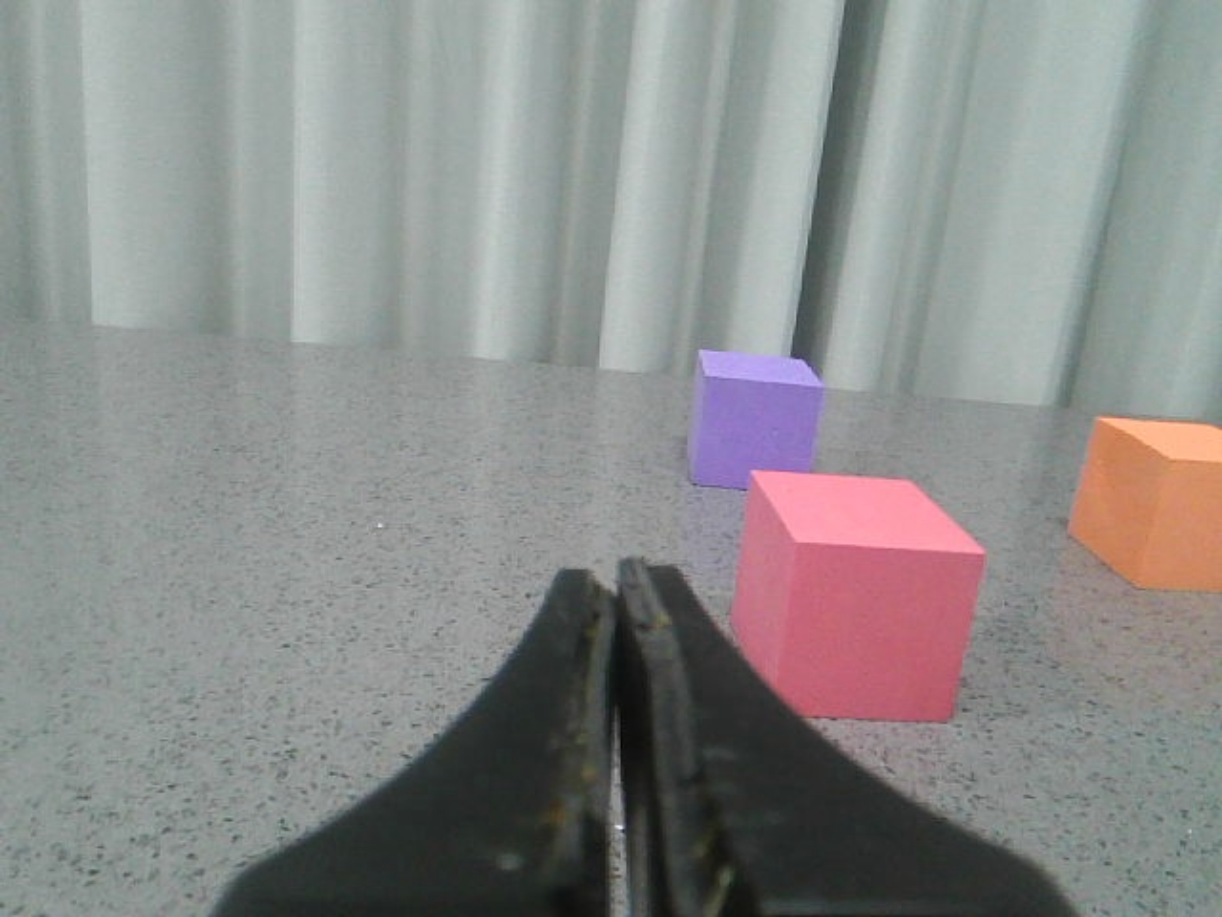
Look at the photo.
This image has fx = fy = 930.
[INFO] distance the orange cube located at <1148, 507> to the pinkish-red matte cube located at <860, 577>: 8.1 inches
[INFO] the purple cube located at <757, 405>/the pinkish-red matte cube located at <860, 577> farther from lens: The purple cube
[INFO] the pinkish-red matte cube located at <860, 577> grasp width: 3.2 inches
